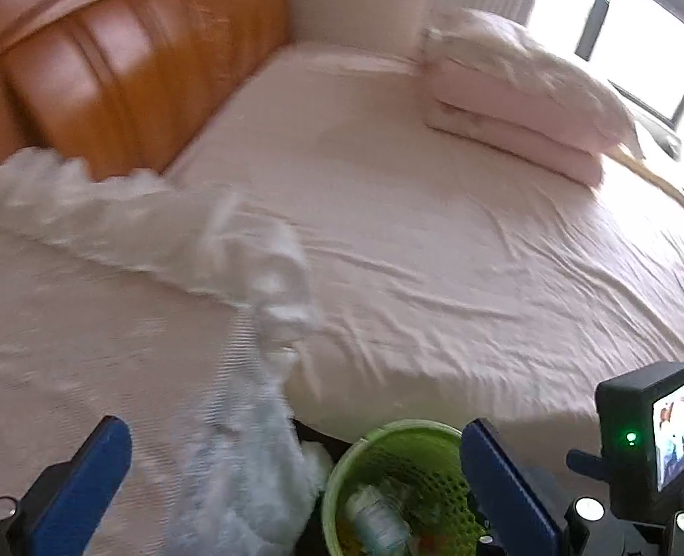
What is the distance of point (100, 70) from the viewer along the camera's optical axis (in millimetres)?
557

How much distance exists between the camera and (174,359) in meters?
0.251

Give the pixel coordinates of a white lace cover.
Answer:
[36,347]

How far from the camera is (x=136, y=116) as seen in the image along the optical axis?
2.228 ft

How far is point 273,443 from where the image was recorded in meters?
0.387

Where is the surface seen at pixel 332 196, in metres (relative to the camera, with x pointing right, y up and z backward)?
(-0.020, 0.180, -0.887)

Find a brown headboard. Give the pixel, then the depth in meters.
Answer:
(117, 56), 0.590 meters

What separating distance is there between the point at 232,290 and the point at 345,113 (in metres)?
0.987

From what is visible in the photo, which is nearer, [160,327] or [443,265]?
[160,327]

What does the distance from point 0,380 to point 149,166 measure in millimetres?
669

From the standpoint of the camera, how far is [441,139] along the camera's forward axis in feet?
3.760

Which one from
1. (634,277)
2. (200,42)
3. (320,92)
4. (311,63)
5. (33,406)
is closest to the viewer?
(33,406)

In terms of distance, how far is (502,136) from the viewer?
1.139 metres

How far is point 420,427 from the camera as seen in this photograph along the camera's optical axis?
0.556 m

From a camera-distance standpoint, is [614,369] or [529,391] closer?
[529,391]

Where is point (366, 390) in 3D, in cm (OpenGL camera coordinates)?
(4.1, -17.7, -62.7)

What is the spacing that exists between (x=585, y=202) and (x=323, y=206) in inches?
34.56

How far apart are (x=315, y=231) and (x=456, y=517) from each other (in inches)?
23.44

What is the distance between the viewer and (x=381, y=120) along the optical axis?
1.152 meters
